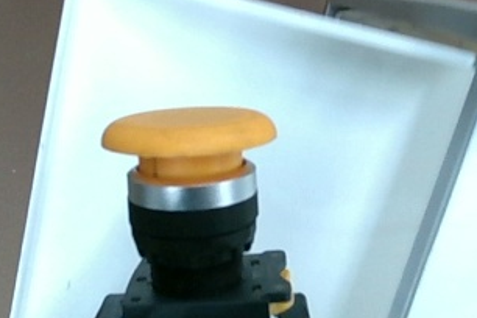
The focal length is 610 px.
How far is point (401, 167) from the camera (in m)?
0.27
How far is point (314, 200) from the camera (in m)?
0.28
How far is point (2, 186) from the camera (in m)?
0.50
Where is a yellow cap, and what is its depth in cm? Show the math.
Pixel: (183, 145)
Endpoints: (103, 145), (257, 145)
Apparent size = 257 − 103 = 154 px
Physical size ≈ 3.5 cm
Depth = focal length × physical size / apparent size = 610 × 3.5 / 154 = 13.9 cm
